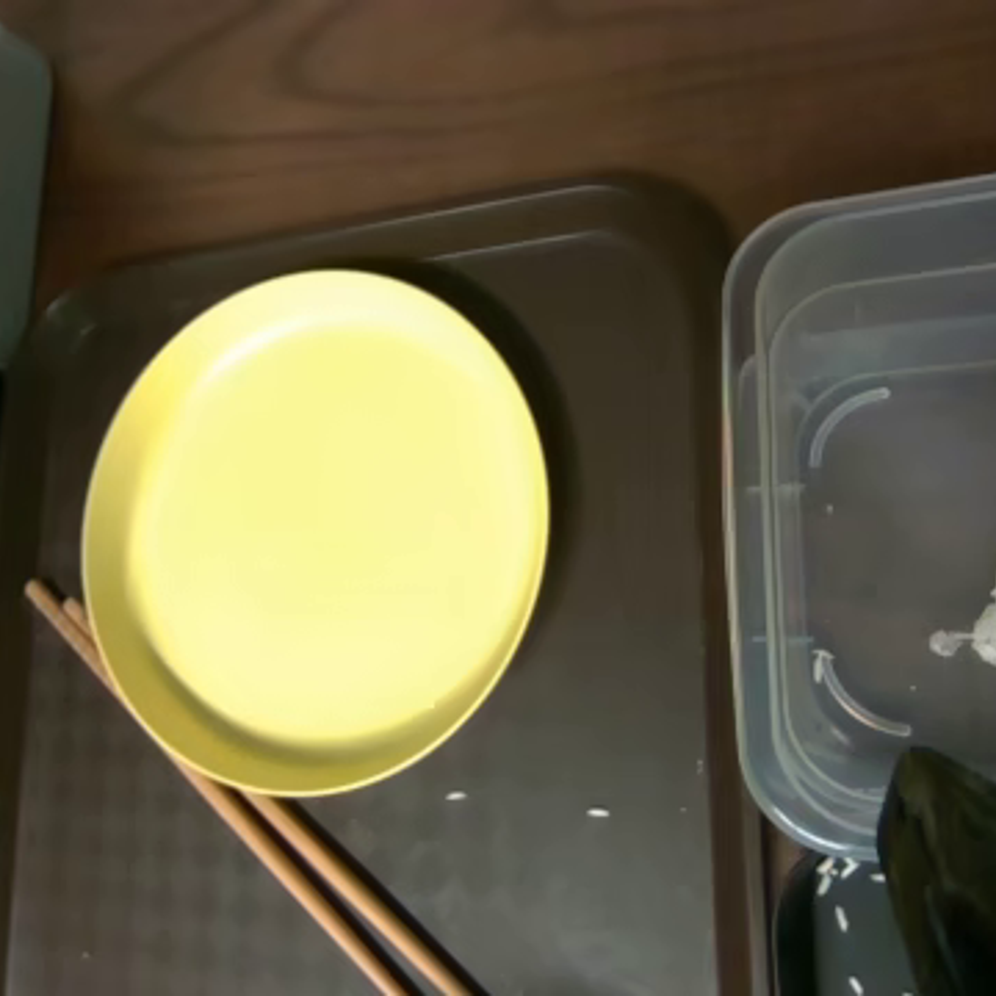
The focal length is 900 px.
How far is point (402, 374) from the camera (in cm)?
32.9
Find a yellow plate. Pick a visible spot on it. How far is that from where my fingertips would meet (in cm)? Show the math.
Where the fingertips would meet: at (424, 823), depth: about 9.5 cm
Yellow plate: at (319, 507), depth: about 33.5 cm
Forward = object depth - fingertip depth = 33.5 - 9.5 = 24.0 cm
Right of the fingertips: about -4.0 cm
Down from the fingertips: about -3.0 cm
Straight-line distance = sqrt(forward^2 + right^2 + down^2) = sqrt(24.0^2 + (-4.0)^2 + (-3.0)^2) = 24.5 cm
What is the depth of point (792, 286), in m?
0.194
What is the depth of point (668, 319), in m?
0.299
